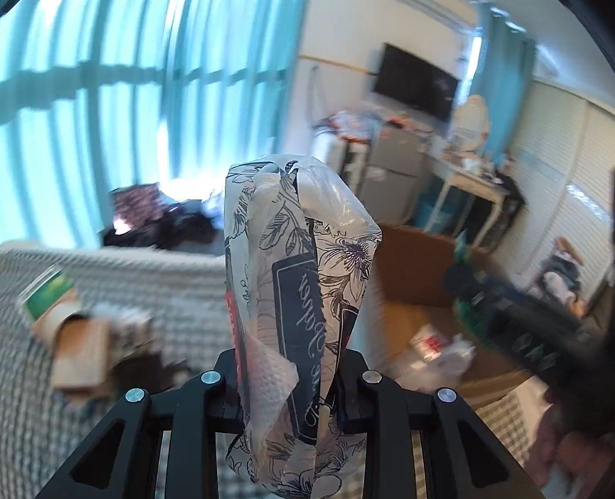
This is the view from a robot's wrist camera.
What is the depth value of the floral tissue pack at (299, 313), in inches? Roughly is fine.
~3 inches
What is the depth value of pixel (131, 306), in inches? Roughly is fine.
~12 inches
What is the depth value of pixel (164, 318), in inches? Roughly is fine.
~12 inches
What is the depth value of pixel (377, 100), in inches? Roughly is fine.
~63 inches
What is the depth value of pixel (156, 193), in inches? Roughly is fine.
~55 inches
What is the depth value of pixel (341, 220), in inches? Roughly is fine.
~4 inches
